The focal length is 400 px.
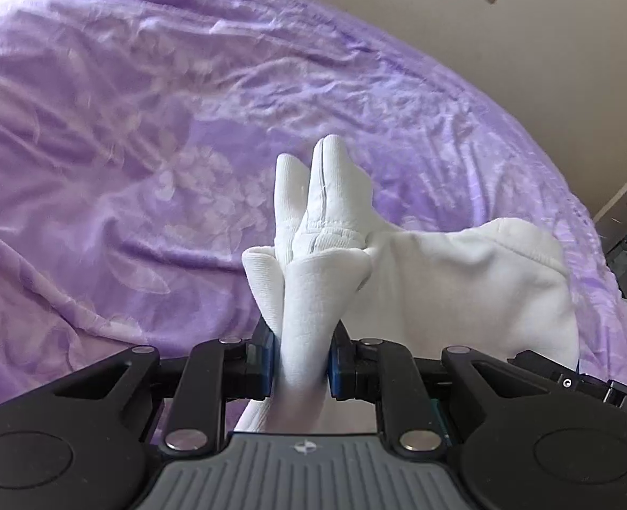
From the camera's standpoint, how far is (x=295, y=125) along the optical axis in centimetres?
49.8

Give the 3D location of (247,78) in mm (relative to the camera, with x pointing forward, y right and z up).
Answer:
(508, -92, 243)

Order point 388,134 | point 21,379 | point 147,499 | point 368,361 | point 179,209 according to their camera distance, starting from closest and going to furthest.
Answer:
point 147,499
point 368,361
point 21,379
point 179,209
point 388,134

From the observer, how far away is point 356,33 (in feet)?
3.141

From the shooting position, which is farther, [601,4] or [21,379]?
[601,4]

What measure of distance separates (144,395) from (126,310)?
178mm

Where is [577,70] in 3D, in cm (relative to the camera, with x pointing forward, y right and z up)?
(174.6, 153.9, 103.3)

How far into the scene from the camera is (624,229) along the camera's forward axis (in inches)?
102.07

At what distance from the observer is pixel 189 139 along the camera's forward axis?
0.392m

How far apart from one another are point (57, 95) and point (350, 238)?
0.317m

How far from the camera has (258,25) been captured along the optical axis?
0.626 metres

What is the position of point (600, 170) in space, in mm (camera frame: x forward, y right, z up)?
(2209, 2015, 549)

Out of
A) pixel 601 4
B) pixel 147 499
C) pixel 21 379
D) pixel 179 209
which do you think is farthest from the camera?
pixel 601 4

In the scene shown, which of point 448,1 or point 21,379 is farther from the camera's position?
point 448,1

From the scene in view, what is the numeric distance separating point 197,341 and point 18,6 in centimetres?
42.6

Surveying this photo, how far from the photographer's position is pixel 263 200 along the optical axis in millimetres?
401

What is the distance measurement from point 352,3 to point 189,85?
1.523 meters

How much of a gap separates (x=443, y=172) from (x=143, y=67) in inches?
19.60

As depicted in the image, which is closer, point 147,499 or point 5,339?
point 147,499

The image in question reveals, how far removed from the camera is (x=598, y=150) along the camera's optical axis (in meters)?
2.103

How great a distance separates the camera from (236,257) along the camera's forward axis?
31.4 centimetres

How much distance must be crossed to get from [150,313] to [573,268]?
0.763 metres

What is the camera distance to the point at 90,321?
0.691 feet
